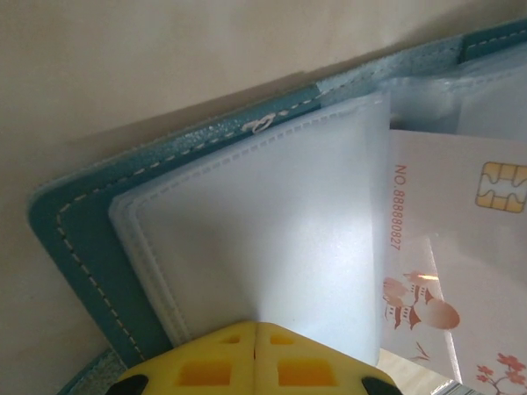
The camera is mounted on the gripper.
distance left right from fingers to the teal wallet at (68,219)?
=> left: 1.2 inches
